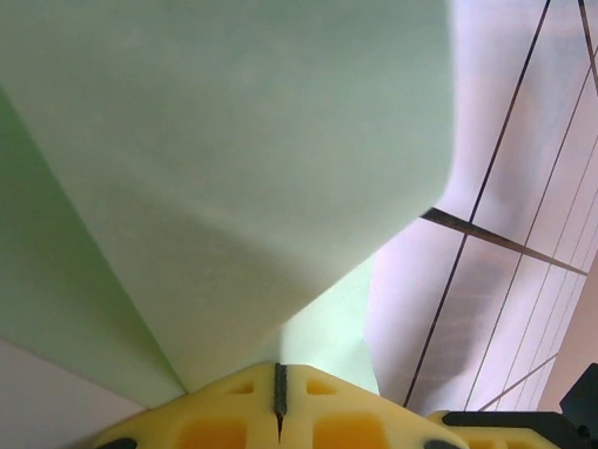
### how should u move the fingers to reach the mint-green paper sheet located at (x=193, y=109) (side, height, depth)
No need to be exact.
0.01 metres to the left, 0.06 metres up, 0.01 metres back

